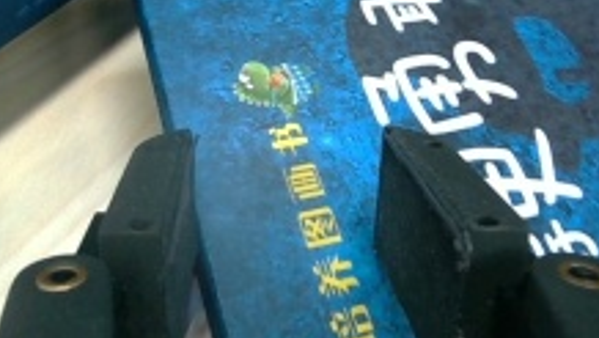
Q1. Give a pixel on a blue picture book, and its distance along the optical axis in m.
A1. [498, 45], 0.14 m

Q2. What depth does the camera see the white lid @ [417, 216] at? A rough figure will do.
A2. I can't answer that: there isn't a white lid in the photo.

